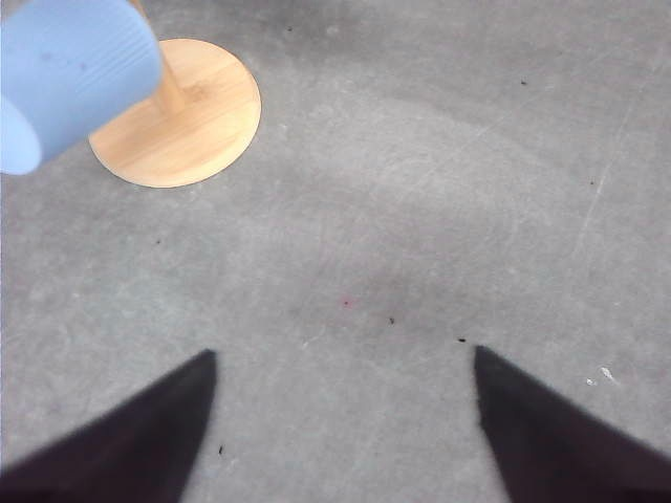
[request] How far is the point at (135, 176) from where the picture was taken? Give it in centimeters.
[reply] Around 39.7 centimetres.
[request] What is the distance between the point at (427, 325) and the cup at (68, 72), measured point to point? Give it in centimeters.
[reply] Around 27.7 centimetres.
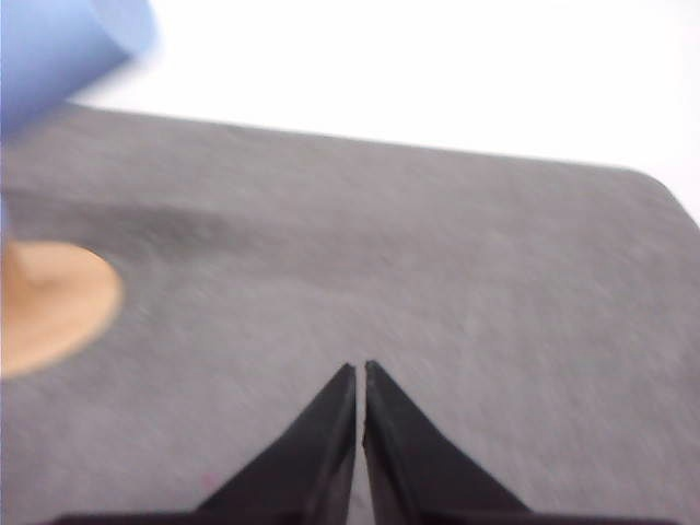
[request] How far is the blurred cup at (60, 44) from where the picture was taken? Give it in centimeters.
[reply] Around 23.8 centimetres.
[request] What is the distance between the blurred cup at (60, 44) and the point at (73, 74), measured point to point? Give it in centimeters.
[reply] Around 1.6 centimetres.
